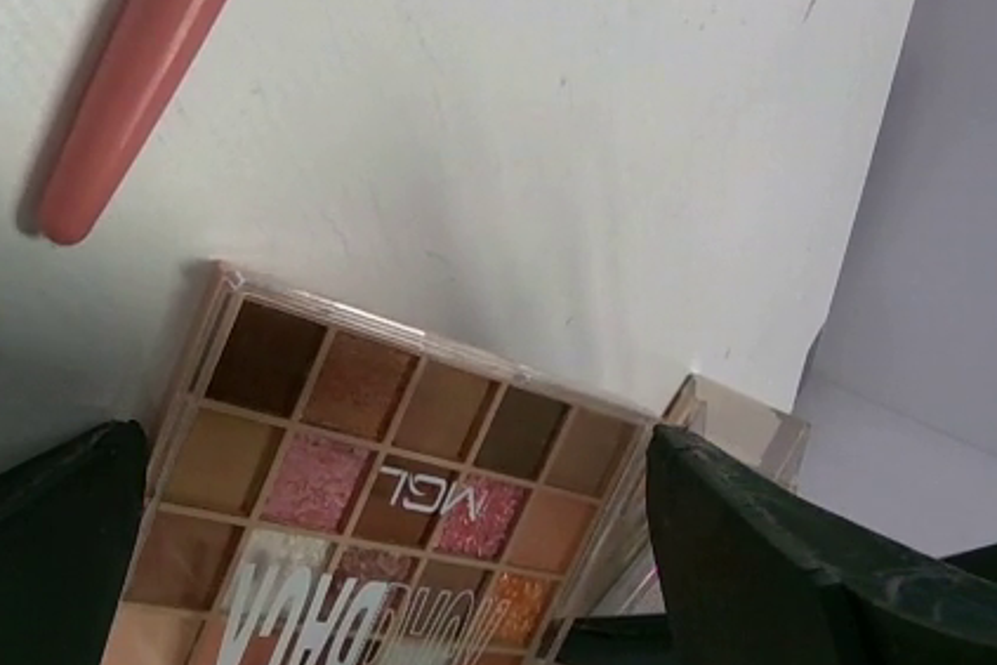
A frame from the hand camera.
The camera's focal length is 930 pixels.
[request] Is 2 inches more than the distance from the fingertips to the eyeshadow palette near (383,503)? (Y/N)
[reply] Y
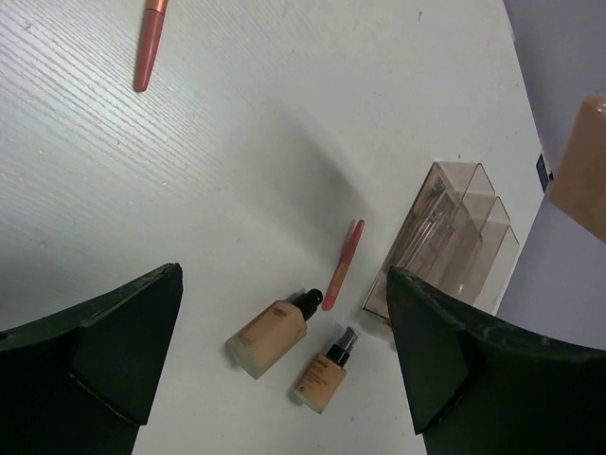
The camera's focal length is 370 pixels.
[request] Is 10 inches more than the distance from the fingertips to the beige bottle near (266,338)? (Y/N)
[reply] Y
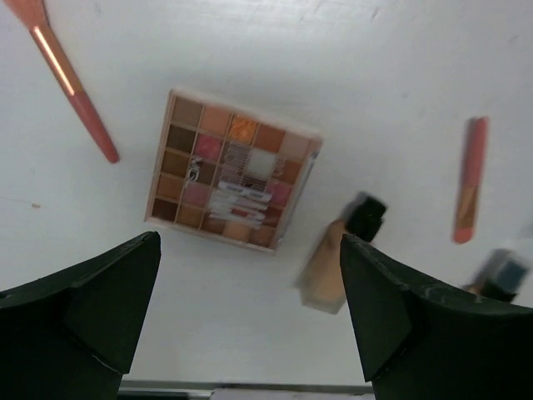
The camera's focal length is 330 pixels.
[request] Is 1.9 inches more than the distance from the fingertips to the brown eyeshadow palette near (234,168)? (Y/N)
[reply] N
